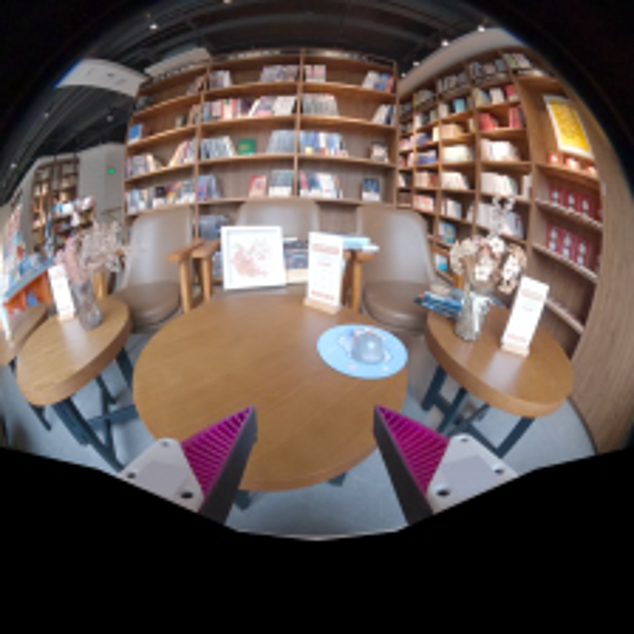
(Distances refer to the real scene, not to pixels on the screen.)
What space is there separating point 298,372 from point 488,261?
0.478m

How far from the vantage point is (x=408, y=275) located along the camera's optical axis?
1.306 m

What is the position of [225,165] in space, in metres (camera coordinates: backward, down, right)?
(-1.877, -1.399, -0.857)

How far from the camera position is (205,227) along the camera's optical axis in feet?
6.206

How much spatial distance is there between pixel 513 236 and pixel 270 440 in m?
2.382

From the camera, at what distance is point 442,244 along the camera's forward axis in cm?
280.2

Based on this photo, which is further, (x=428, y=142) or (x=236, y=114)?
(x=428, y=142)

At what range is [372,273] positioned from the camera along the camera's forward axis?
1.282 meters

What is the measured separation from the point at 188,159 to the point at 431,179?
3046 millimetres

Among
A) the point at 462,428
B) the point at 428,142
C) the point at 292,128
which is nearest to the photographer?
the point at 462,428

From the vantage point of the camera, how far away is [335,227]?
2.294 metres

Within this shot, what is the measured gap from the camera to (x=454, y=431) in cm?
80.3

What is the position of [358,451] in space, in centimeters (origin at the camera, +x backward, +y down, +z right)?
(-31.6, 19.5, 5.9)

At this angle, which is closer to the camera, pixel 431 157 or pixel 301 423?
pixel 301 423

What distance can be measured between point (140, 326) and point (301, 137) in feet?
5.912

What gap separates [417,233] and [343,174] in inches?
46.44

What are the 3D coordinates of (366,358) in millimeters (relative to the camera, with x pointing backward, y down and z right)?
(-497, 86, 101)

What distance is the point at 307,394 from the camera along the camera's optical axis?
41.6 centimetres

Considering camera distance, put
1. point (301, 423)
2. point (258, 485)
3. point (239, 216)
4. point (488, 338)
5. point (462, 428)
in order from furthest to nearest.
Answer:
point (239, 216), point (462, 428), point (488, 338), point (301, 423), point (258, 485)

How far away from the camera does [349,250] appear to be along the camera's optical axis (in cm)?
99.7

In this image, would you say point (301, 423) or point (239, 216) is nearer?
point (301, 423)

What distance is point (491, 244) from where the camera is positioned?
0.448 meters

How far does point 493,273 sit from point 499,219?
198mm
